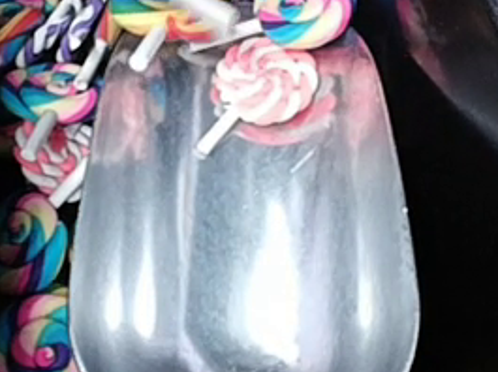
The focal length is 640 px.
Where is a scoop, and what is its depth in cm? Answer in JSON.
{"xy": [245, 288], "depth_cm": 10.8}
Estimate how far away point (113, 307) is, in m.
0.10
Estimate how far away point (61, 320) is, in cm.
12.9
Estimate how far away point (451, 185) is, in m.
0.13
